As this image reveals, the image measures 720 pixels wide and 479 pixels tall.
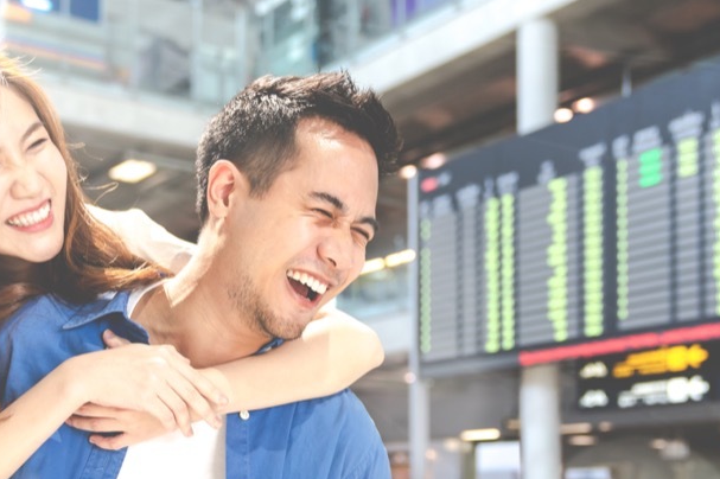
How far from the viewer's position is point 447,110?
37.9 feet

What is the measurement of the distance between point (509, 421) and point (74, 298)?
28.3ft

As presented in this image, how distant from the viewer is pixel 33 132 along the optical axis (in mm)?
1417

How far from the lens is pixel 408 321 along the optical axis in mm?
10076

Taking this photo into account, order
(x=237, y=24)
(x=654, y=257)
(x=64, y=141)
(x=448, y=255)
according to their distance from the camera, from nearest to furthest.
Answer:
(x=64, y=141) < (x=654, y=257) < (x=448, y=255) < (x=237, y=24)

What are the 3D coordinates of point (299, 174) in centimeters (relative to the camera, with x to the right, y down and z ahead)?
(-7, -8, 143)

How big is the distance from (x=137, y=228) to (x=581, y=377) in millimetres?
7763

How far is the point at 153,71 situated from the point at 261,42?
1155 mm

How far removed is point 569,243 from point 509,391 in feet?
5.02

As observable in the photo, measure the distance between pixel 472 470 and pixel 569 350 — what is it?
2073 millimetres

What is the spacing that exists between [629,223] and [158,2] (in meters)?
5.80

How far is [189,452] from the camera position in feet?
4.70

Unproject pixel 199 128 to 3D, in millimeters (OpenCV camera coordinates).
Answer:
(-1640, -1133, 12008)

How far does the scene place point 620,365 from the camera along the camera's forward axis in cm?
893

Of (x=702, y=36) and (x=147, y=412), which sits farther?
(x=702, y=36)

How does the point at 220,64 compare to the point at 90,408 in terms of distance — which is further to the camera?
the point at 220,64

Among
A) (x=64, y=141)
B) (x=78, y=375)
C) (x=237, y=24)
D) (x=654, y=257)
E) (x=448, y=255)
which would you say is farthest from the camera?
(x=237, y=24)

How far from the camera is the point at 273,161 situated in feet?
4.75

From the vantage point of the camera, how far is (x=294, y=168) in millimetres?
1430

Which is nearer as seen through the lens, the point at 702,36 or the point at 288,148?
the point at 288,148

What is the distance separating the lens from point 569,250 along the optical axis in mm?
8909

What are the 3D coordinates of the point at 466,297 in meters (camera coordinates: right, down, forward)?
(0.88, 0.48, 9.66)

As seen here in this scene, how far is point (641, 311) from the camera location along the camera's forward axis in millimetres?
8277
